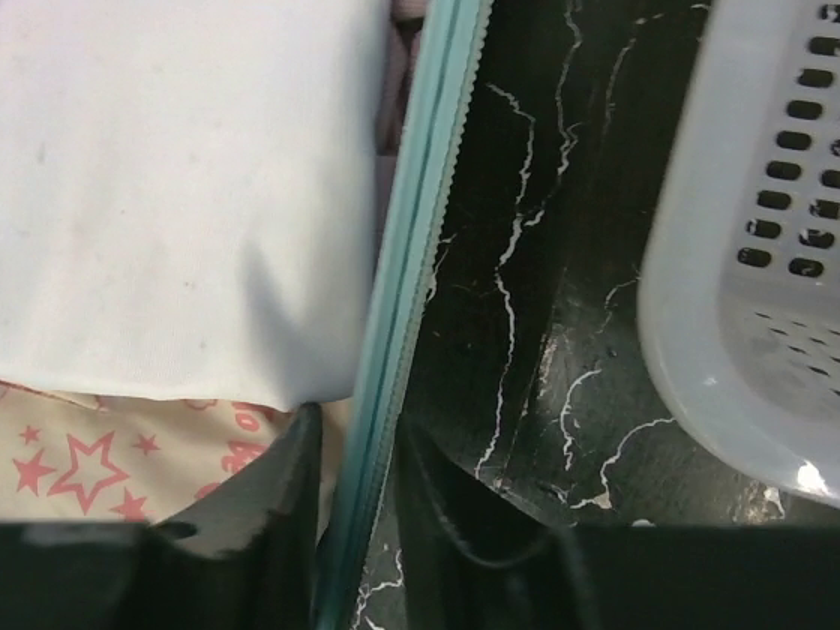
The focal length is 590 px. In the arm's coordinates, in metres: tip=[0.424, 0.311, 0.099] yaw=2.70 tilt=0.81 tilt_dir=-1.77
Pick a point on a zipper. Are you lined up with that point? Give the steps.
Zipper: pixel (458, 15)
Going straight down, the gripper lands at: (415, 377)
Gap right in the picture ≈ 0.028 m
Gap up in the picture ≈ 0.079 m
Picture right, in the arm's axes = (cos(yaw), sin(yaw)) = (cos(2.70), sin(2.70)) = (-0.904, 0.427)
Picture up, in the arm's axes = (-sin(yaw), cos(yaw)) = (-0.427, -0.904)
Move = gap right * picture right + gap up * picture up = 0.028 * (-0.904, 0.427) + 0.079 * (-0.427, -0.904) = (-0.059, -0.059) m
Target = tip + move = (0.424, 0.311) + (-0.059, -0.059) = (0.365, 0.252) m
Length of the move = sqrt((-0.059)^2 + (-0.059)^2) = 0.083 m
Lined up (within 0.02 m)? 0.083 >= 0.02, so no
